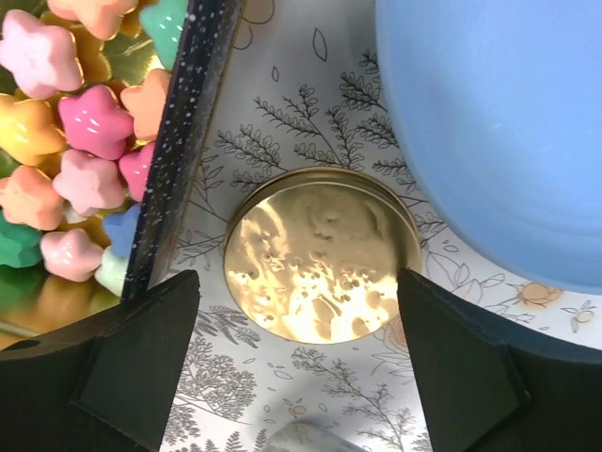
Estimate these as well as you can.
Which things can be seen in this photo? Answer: A round gold lid, a box of colourful star shapes, part of a blue object, part of a clear object, a plant-patterned surface and two dark gripper fingers are in view.
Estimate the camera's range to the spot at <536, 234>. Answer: I'd estimate 13.7 cm.
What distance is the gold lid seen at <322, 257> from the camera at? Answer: Around 14.0 cm.
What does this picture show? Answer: It shows a gripper's view looking down at a tabletop scene, with several items laid out on a pale surface printed with plants.
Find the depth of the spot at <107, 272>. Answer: I'd say 14.6 cm.
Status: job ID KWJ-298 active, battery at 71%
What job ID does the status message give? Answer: The job ID is KWJ-298.
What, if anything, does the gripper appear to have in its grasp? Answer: Nothing, it looks empty
